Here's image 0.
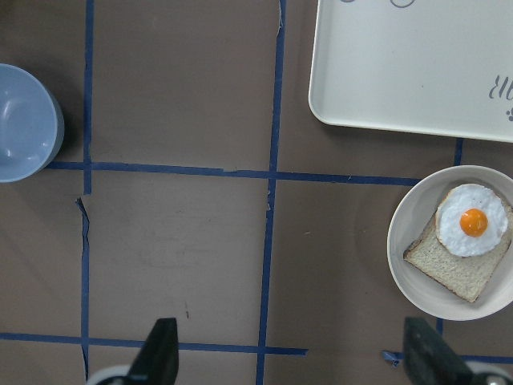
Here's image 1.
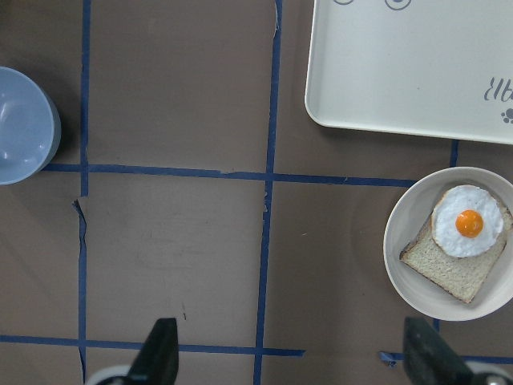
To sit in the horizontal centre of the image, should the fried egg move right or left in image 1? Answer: Left.
